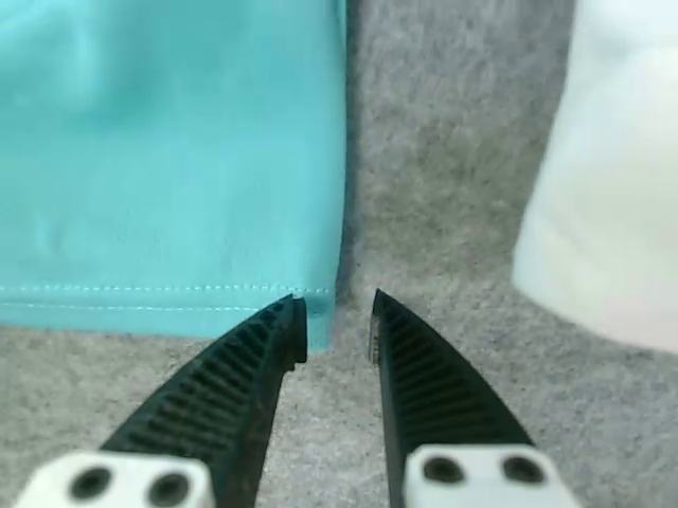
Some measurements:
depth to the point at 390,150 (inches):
4.6
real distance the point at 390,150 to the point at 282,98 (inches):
1.1
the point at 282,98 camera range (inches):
4.4
